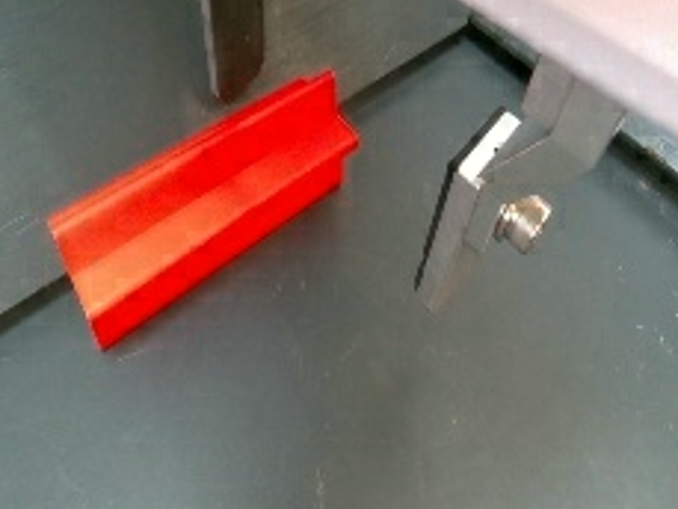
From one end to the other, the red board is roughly 10.1 centimetres.
